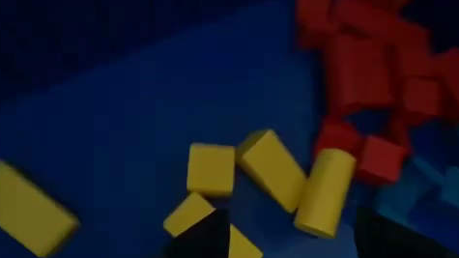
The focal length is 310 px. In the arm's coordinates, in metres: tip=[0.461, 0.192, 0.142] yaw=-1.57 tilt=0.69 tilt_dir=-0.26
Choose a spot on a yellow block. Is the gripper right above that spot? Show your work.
Yellow block: at (0, 193)
Going straight down, the gripper lands at: (250, 243)
Gap right in the picture ≈ -0.156 m
Gap up in the picture ≈ 0.028 m
Picture right, in the arm's axes = (cos(yaw), sin(yaw)) = (cos(-1.57), sin(-1.57)) = (0.001, -1.000)
Picture up, in the arm's axes = (-sin(yaw), cos(yaw)) = (1.000, 0.001)
Move = gap right × picture right + gap up × picture up = -0.156 × (0.001, -1.000) + 0.028 × (1.000, 0.001) = (0.028, 0.156) m
New position = tip + move = (0.461, 0.192) + (0.028, 0.156) = (0.489, 0.348) m
Length of the move = √(0.028² + 0.156²) = 0.158 m
Lined up (within 0.02 m)? 0.158 ≥ 0.02, so no
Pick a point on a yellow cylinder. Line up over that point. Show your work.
Yellow cylinder: at (318, 215)
Going straight down, the gripper lands at: (250, 243)
Gap right in the picture ≈ 0.047 m
Gap up in the picture ≈ 0.020 m
Picture right, in the arm's axes = (cos(yaw), sin(yaw)) = (cos(-1.57), sin(-1.57)) = (0.001, -1.000)
Picture up, in the arm's axes = (-sin(yaw), cos(yaw)) = (1.000, 0.001)
Move = gap right × picture right + gap up × picture up = 0.047 × (0.001, -1.000) + 0.020 × (1.000, 0.001) = (0.020, -0.047) m
New position = tip + move = (0.461, 0.192) + (0.020, -0.047) = (0.481, 0.145) m
Length of the move = √(0.020² + (-0.047)²) = 0.051 m
Lined up already (within 0.02 m)? 0.051 ≥ 0.02, so no
